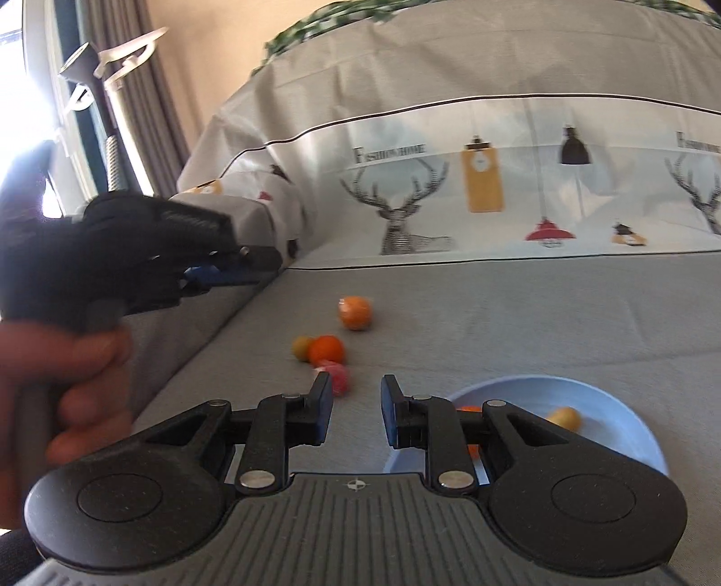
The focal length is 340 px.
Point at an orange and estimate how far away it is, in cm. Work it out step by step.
Position in the image: (329, 349)
Edges: (307, 353), (344, 347)
Size in pixels = √((344 - 307)² + (353 - 347)²) = 37 px
True size ≈ 3.9 cm
Depth = focal length × true size / size in pixels = 340 × 3.9 / 37 = 35.8 cm
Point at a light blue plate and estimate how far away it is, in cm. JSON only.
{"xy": [612, 424], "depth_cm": 18.6}
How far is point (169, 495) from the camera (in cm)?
4.6
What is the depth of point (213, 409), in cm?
8.9
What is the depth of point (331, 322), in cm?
42.3
